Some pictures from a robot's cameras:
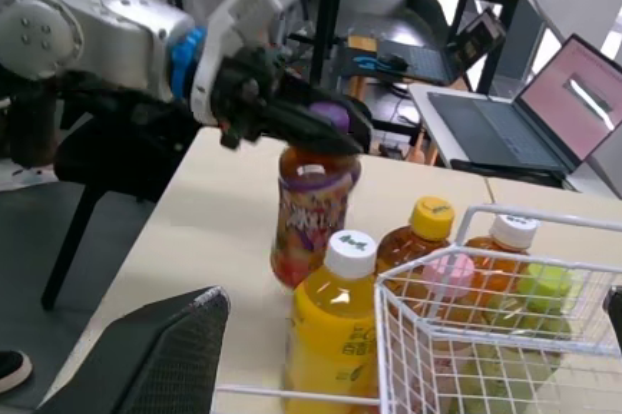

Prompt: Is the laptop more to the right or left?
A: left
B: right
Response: B

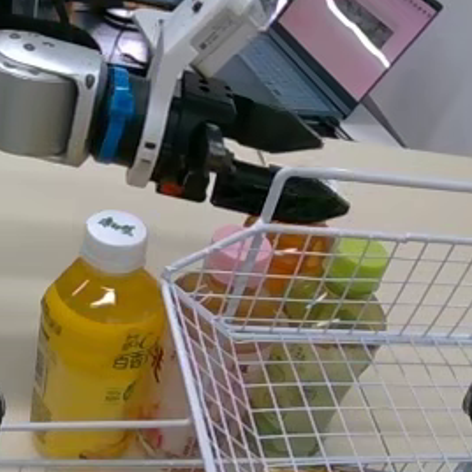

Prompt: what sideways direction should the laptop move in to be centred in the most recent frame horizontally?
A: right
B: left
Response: B

